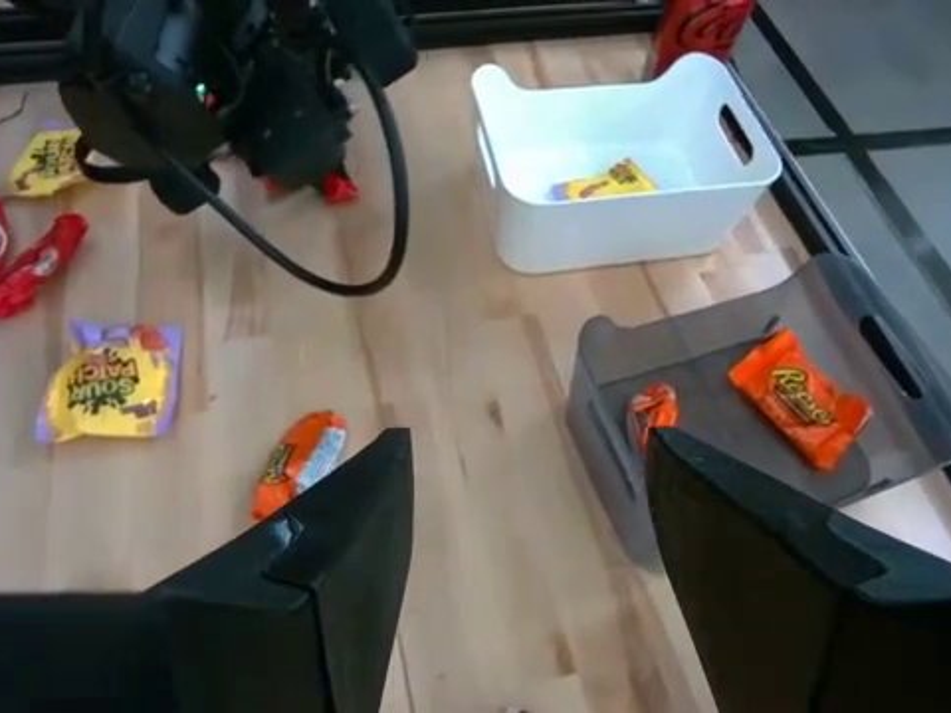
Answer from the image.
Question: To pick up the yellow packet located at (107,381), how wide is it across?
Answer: 0.07 metres

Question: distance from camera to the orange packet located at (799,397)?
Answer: 0.41 metres

